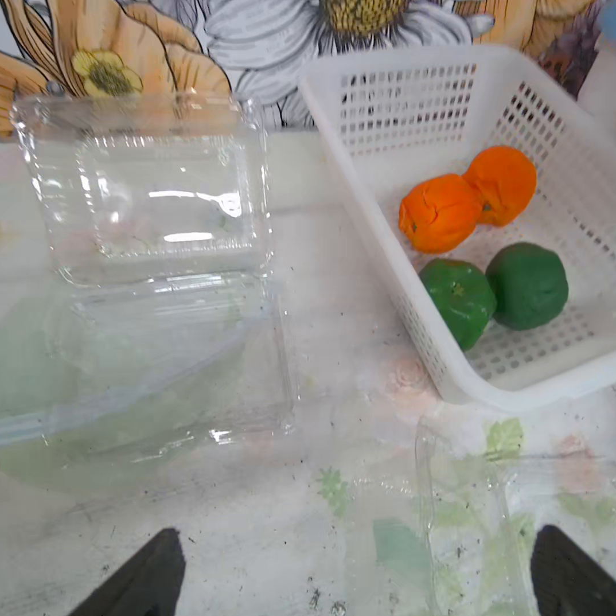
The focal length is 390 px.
Looking down the gripper's axis, the fingertips are behind the white basket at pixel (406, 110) by 41 cm.
Lining the jaws up with the white basket requires a translation of 5 cm right and 10 cm up.
